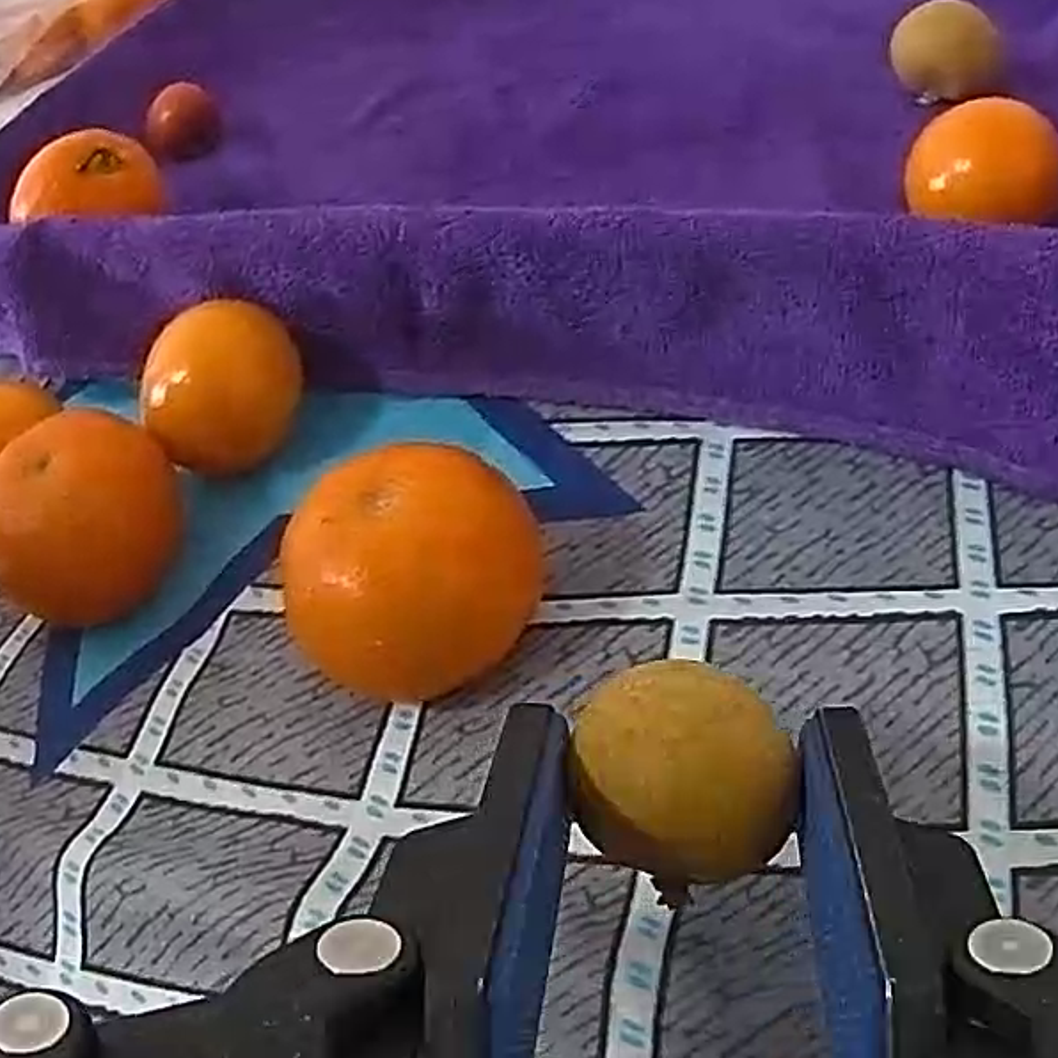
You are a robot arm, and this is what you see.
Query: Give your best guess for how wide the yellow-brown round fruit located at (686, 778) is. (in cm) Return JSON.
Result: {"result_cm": 2.3}
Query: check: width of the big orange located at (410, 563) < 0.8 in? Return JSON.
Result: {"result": false}
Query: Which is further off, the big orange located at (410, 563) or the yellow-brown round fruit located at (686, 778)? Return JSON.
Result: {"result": "big orange"}
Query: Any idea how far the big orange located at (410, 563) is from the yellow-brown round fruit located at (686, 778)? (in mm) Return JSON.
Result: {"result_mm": 60}
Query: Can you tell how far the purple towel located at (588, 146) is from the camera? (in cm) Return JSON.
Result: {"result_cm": 26.4}
